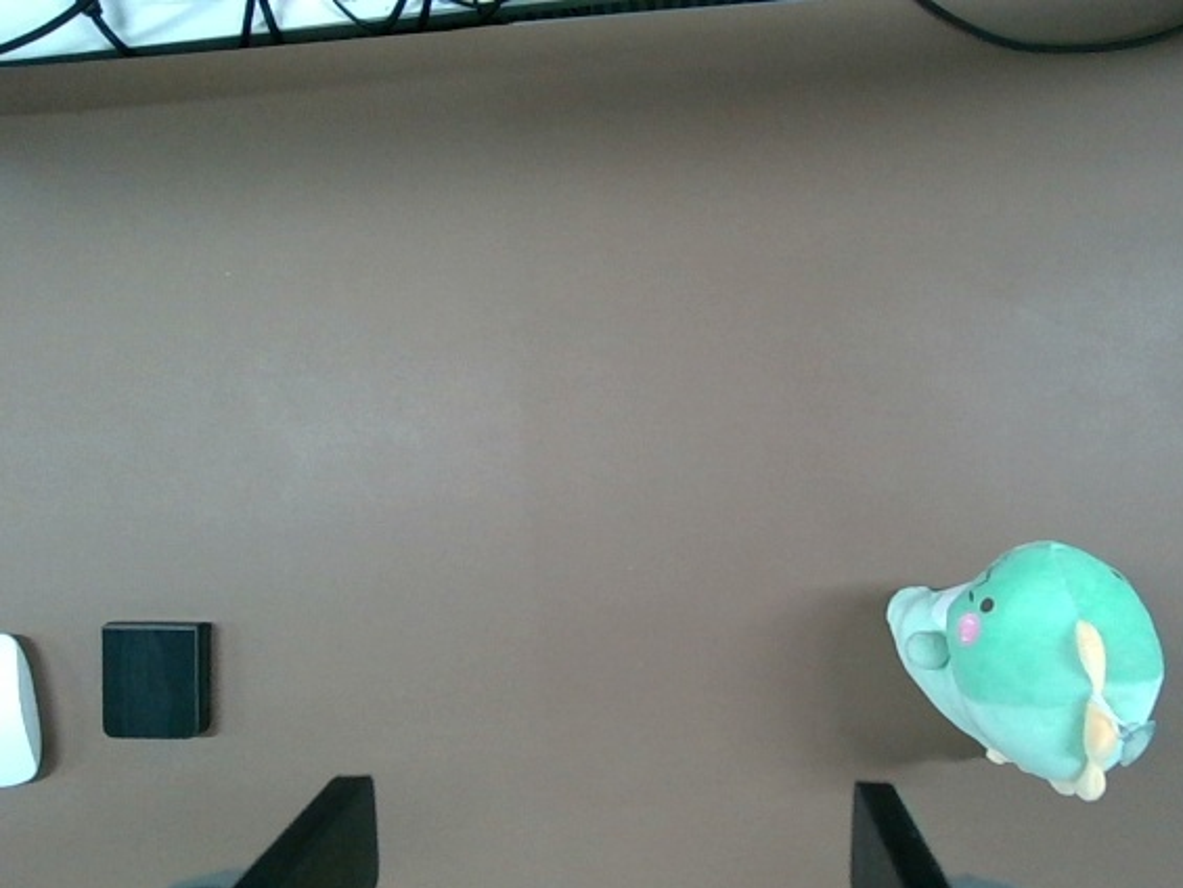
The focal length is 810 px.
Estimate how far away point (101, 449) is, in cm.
60.1
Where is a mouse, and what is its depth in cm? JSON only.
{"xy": [17, 708], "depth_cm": 58.6}
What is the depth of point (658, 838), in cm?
58.5
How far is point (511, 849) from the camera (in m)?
0.590
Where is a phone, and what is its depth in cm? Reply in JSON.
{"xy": [158, 679], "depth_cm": 58.5}
